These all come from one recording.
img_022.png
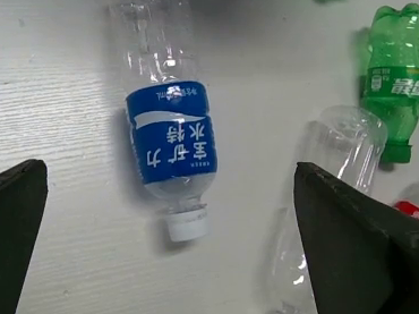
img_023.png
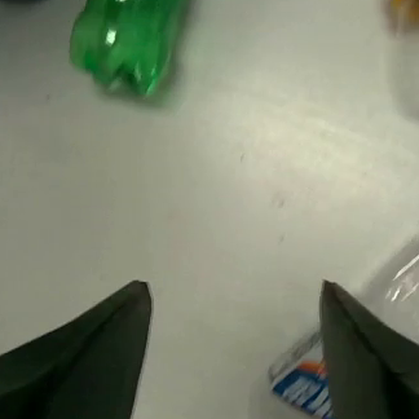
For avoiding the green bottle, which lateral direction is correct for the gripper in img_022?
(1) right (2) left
(2)
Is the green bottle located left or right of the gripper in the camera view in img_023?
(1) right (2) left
(2)
